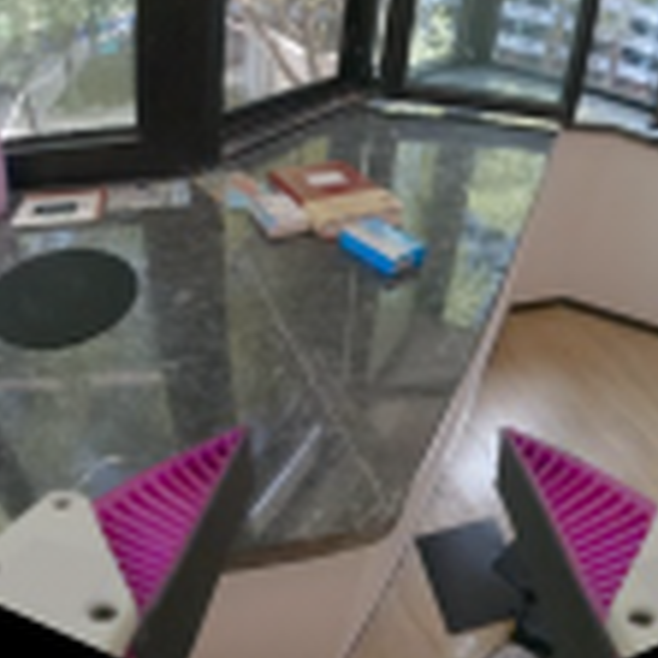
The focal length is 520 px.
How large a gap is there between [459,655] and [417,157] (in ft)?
3.789

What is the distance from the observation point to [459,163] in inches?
42.68

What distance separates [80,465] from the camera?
42.2 cm

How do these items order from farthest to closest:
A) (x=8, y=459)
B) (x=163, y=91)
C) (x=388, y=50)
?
(x=388, y=50) > (x=163, y=91) > (x=8, y=459)

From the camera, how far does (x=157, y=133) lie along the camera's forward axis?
84.2cm

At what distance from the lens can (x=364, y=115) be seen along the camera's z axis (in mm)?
1316

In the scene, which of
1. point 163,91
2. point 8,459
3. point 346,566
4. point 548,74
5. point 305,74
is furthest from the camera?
point 548,74

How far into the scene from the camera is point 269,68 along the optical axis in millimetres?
1075

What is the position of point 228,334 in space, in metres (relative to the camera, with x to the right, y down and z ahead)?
(-0.115, 0.009, 0.585)

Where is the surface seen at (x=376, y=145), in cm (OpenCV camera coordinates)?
(10.5, -41.7, 112.7)

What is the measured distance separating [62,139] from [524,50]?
1.338m

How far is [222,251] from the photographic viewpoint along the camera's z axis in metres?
0.721

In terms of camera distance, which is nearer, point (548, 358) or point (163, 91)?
point (163, 91)

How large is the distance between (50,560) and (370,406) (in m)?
0.447

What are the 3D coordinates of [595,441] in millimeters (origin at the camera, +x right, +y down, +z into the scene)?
(879, 410, 1559)

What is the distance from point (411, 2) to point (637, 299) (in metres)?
1.580

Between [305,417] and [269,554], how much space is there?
0.147m

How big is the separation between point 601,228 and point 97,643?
2.196 meters

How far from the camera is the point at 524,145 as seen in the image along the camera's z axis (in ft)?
4.122

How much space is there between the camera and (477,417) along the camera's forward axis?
1.639 metres

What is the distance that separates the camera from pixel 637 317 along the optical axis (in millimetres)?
2032

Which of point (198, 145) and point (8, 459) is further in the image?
point (198, 145)

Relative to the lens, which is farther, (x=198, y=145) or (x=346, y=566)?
(x=198, y=145)
